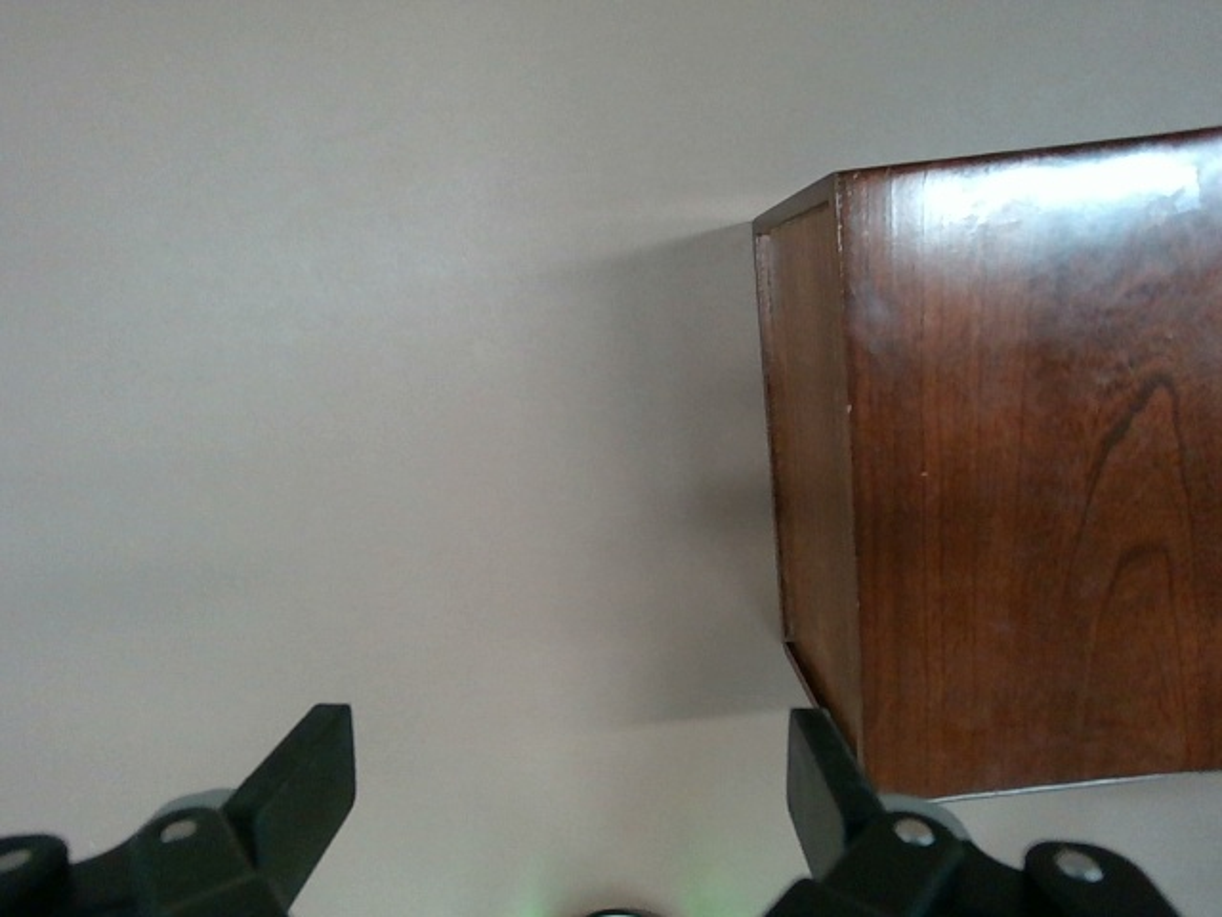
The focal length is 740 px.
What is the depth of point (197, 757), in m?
0.643
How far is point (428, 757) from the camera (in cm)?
64.5
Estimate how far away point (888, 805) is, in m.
0.133
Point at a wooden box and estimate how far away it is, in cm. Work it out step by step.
Pixel: (1012, 461)
Edge pixels: (985, 157), (1030, 784)
Span in pixels = √((1030 - 985)² + (784 - 157)²) = 629 px
Real span ≈ 33.8 cm
Distance = focal length · real span / span in pixels = 740 · 33.8 / 629 = 39.8 cm
